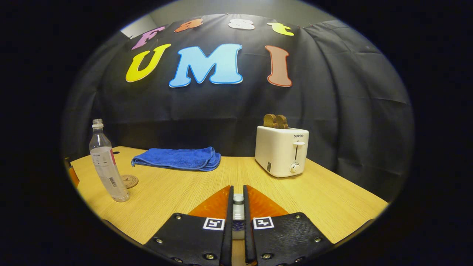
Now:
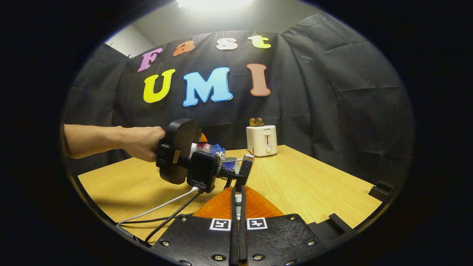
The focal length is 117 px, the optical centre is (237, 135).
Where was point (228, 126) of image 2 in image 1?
[229, 121]
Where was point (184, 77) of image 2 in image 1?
[180, 51]
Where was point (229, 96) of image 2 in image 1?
[237, 78]
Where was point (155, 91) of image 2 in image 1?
[140, 68]
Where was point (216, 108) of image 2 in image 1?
[216, 93]
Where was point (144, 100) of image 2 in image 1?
[125, 79]
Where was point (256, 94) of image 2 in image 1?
[274, 83]
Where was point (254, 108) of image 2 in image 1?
[269, 100]
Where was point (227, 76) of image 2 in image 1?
[237, 54]
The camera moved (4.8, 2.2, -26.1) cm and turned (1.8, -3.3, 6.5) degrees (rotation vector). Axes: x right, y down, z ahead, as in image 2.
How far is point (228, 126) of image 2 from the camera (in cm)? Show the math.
Same point in image 1: (229, 121)
Lens distortion: small
With the camera's turn undone = (229, 121) rotated by (-1.8, 3.3, -6.5) degrees = (234, 125)
Parallax in x = 234 − 228 = 6 px, too small to triangulate
Depth by eye ≈ 79.6 cm
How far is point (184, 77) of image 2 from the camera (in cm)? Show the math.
Same point in image 1: (180, 51)
Lens distortion: too large to triangulate
Depth by eye ≈ 74.1 cm
